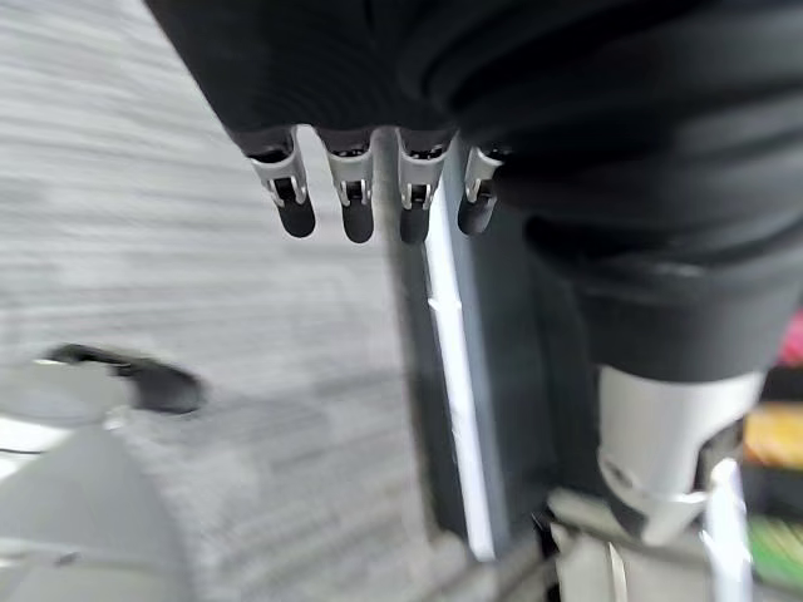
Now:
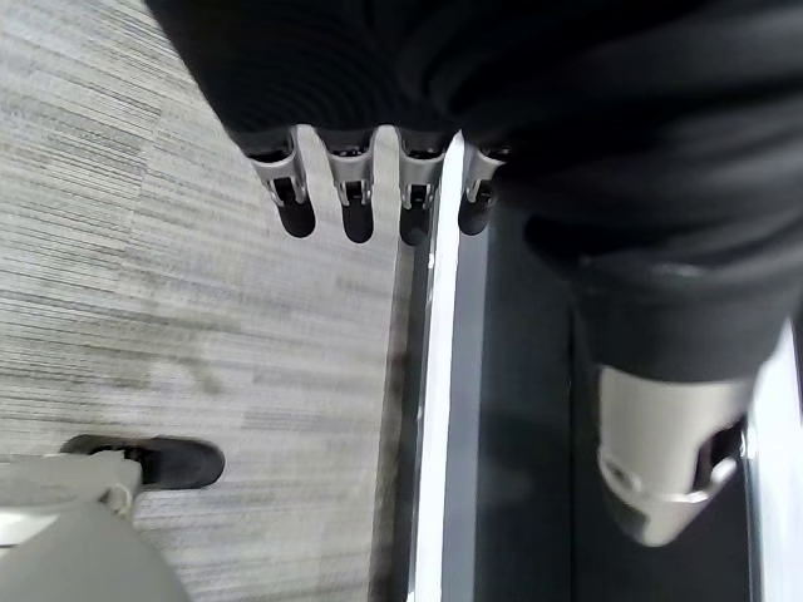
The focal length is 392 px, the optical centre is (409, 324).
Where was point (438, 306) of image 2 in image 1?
hidden
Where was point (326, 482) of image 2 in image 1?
[346, 280]
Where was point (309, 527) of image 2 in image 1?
[342, 314]
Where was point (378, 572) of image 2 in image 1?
[399, 343]
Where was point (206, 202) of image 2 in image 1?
hidden
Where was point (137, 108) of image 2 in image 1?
out of view
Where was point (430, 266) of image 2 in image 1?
hidden
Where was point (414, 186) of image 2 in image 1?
on the gripper
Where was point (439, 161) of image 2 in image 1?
on the gripper
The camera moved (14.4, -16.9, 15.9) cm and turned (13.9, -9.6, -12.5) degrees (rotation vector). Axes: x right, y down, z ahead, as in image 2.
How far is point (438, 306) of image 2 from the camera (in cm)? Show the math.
Match in image 1: hidden, so can't triangulate
Depth by eye ≈ 62.7 cm
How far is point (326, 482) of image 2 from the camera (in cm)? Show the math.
Match in image 1: (346, 280)
Lens distortion: small
Corrected for the turn = (346, 280) rotated by (-13.9, 9.6, 12.5) degrees = (413, 370)
Disparity in y = 370 - 482 = -112 px
Pixels from centre = 370 - 324 = 46 px
Depth = (focal length × move down - pixels from centre × move ahead) / disparity = (392 × (-16.9) - 46 × 15.9) / (-112) = (-6624.8 - 731.4) / (-112) = -7356.2 / (-112) = 65.7 cm
